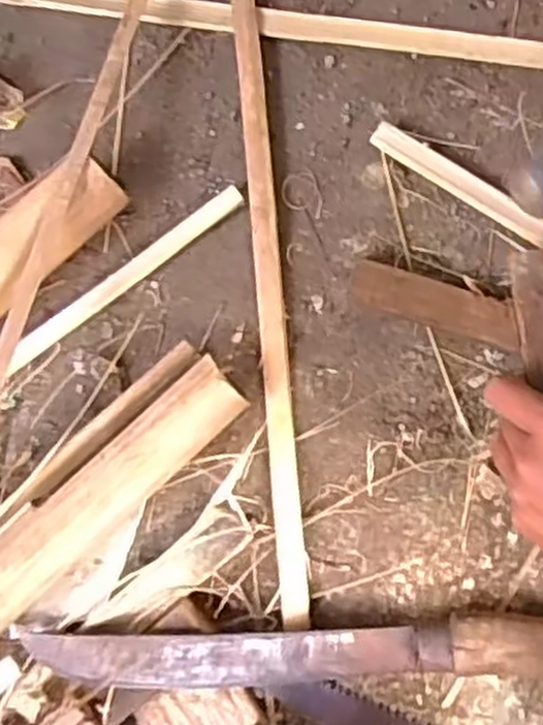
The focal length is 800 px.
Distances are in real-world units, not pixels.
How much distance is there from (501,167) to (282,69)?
0.546ft

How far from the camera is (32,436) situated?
0.555 metres

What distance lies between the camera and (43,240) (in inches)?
19.85

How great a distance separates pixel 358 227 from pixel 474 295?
0.092 meters

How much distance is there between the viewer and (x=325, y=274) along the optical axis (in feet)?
1.730

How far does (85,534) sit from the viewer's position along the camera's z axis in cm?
51.2

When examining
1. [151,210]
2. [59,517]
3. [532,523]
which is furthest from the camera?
[151,210]

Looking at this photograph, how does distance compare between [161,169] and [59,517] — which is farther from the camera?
[161,169]

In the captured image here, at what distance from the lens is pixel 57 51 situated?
1.861ft

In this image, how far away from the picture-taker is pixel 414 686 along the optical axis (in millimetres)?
503

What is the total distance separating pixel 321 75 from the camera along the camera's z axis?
0.537 metres

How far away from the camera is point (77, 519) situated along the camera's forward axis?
50.3 centimetres

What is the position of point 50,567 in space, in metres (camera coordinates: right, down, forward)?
(-0.125, 0.115, 0.512)

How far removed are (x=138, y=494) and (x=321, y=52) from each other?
313mm

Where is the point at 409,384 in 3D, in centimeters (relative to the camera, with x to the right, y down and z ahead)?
(9.0, 1.2, 51.1)

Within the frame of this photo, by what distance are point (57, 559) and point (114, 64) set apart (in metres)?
0.306

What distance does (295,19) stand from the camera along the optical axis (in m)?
0.532

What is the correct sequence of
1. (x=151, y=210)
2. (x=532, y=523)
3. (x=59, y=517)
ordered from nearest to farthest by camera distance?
(x=532, y=523) < (x=59, y=517) < (x=151, y=210)

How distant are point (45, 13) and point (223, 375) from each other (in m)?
0.292

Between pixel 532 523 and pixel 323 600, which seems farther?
pixel 323 600

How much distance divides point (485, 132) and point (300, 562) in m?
0.303

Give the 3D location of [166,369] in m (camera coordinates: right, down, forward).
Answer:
(-0.062, 0.001, 0.517)
